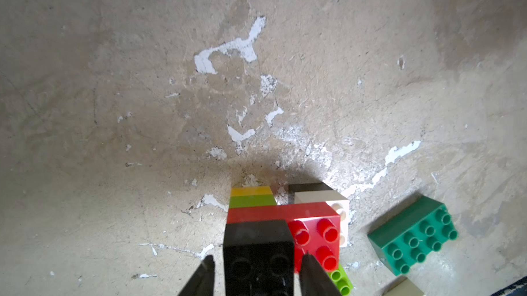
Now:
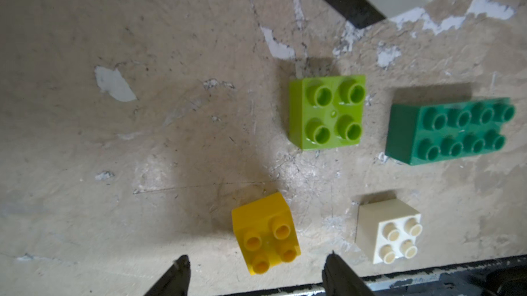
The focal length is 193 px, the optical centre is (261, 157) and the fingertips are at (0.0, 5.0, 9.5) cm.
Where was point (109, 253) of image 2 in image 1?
out of view
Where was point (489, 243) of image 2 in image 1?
[524, 261]
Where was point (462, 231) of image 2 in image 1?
[486, 266]
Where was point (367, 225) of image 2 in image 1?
out of view
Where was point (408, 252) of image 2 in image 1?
out of view
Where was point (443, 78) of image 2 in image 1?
[393, 201]
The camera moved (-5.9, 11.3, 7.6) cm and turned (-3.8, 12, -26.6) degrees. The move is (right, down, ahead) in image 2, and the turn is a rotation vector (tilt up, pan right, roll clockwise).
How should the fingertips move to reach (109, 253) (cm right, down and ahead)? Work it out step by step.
Same point in image 1: out of view, so can't triangulate
Depth ≈ 11.0 cm
Right of the camera ≈ -8.7 cm
Down from the camera ≈ 5.2 cm
Offset = (right, down, depth) − fingertips = (-8.7, 5.2, 11.0) − (0.0, 5.0, 9.5) = (-8.7, 0.2, 1.5) cm
Is that point where the fingertips would close? no
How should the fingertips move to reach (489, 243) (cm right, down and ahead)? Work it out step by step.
Same point in image 1: (524, 261)
Lens distortion: small
Without the rotation = (524, 261) rotated by (3.8, -12, 26.6) degrees = (376, 303)
Parallax in x = 376 − 489 = -113 px
Pixels from centre = 376 − 261 = 115 px
Depth = (focal length × move right − pixels from centre × move ahead) ÷ parallax = (193 × (-5.9) − 115 × 7.6) ÷ (-113) = (-1138.7 − 874) ÷ (-113) = -2012.7 ÷ (-113) = 17.8 cm
Right of the camera ≈ 21.0 cm
Down from the camera ≈ 7.5 cm
Offset = (right, down, depth) − fingertips = (21.0, 7.5, 17.8) − (0.0, 5.0, 9.5) = (21.0, 2.5, 8.3) cm
Is that point where the fingertips would close? no
